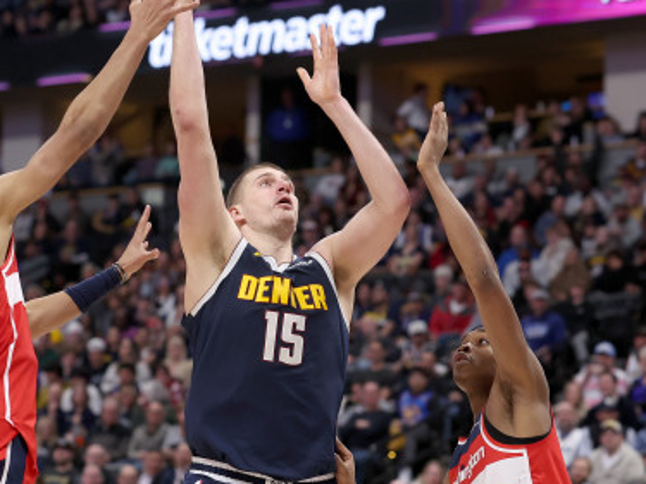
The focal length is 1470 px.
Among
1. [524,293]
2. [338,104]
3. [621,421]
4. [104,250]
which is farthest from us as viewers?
[104,250]

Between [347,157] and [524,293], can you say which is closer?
[524,293]

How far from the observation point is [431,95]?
2417 centimetres

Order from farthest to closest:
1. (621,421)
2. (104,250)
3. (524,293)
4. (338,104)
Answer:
(104,250) → (524,293) → (621,421) → (338,104)

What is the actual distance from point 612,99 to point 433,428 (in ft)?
28.1

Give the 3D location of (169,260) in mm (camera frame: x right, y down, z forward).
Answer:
(-2116, 261, 20343)

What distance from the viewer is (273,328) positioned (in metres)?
4.92

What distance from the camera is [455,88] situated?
22.9m

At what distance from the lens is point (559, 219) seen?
1770cm

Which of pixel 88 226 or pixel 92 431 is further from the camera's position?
pixel 88 226

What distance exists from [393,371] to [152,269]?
6.23 m

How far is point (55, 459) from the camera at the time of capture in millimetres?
15666

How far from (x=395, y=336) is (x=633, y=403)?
3783 millimetres

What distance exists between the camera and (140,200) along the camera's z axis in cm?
2215

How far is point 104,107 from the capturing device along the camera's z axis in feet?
16.5

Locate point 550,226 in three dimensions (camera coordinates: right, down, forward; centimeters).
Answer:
(275, -19, 1783)

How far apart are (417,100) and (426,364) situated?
25.7 feet

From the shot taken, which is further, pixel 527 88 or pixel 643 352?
pixel 527 88

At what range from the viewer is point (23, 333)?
206 inches

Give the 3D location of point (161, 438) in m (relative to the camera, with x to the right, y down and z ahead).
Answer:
(-1.73, 2.09, 15.71)

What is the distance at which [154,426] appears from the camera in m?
15.8

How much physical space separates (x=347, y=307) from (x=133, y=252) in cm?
144

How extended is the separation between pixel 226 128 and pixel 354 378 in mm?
11947
